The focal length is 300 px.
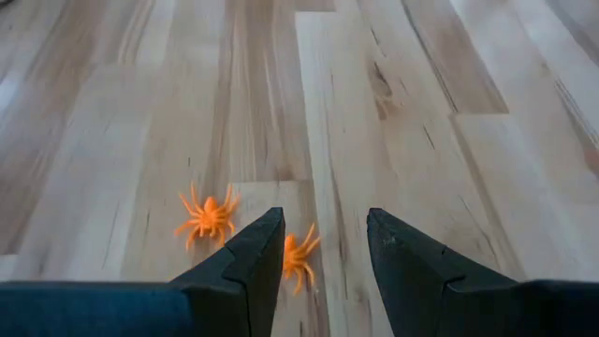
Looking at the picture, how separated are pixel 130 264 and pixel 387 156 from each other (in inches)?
5.44

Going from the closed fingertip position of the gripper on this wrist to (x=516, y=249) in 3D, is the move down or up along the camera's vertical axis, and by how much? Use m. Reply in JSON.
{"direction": "down", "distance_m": 0.020}

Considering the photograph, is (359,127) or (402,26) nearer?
(359,127)

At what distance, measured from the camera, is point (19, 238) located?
0.134m

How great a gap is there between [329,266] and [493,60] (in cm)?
19.4

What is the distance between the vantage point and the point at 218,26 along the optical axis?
0.702 ft

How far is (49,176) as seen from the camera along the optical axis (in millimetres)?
149

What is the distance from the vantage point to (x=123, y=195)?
0.147 m

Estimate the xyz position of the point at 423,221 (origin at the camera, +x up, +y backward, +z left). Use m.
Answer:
(-0.025, -0.152, -0.061)

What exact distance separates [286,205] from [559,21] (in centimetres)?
28.0

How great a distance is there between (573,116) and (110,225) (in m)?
0.279

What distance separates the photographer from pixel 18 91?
17.3 centimetres

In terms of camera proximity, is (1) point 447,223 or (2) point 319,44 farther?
(2) point 319,44

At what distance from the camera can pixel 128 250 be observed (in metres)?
0.135

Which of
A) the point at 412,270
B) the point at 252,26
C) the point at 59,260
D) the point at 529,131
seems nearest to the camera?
the point at 412,270

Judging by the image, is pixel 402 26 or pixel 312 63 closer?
pixel 312 63

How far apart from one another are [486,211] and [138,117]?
19.6 cm

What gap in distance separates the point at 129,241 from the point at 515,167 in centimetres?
20.7

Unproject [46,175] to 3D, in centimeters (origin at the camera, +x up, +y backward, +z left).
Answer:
(-0.2, -14.9, 12.7)

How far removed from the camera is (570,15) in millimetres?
254

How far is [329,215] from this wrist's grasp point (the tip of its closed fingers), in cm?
4.1

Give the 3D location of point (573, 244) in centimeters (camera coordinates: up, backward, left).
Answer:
(-3.7, -15.2, -13.8)

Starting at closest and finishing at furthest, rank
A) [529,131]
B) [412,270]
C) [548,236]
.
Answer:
[412,270]
[548,236]
[529,131]

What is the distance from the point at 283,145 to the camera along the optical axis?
16.9 centimetres

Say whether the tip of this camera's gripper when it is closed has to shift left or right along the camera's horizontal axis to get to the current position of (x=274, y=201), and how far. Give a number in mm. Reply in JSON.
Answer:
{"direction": "left", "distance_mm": 24}

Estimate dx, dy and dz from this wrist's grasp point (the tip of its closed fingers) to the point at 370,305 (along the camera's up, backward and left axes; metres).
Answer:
(-0.039, -0.022, -0.020)

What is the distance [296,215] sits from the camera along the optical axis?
0.489 feet
